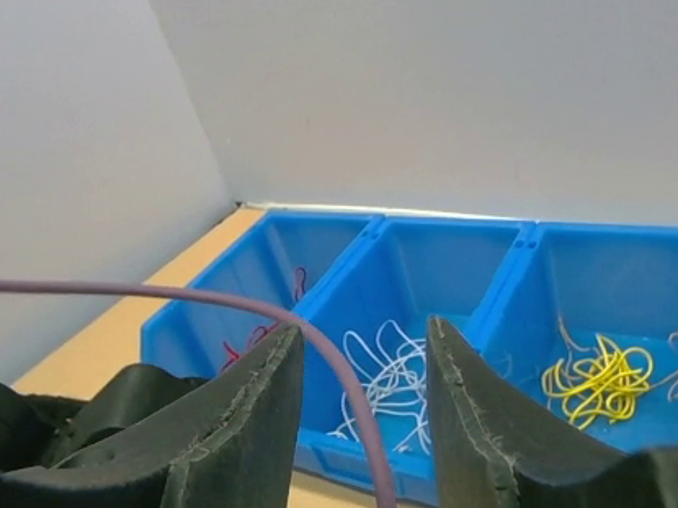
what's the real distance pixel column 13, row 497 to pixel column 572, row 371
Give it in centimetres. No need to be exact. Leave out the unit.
54
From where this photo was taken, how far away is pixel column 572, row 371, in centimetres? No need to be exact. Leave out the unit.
53
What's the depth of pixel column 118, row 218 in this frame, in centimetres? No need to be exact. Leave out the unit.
93
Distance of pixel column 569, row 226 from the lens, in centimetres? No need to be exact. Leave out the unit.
53
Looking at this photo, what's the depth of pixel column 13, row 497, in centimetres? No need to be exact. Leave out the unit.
4
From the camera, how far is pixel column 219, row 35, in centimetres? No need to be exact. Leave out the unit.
89
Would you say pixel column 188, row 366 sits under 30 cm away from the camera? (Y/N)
N
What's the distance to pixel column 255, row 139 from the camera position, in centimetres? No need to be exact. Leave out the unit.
97
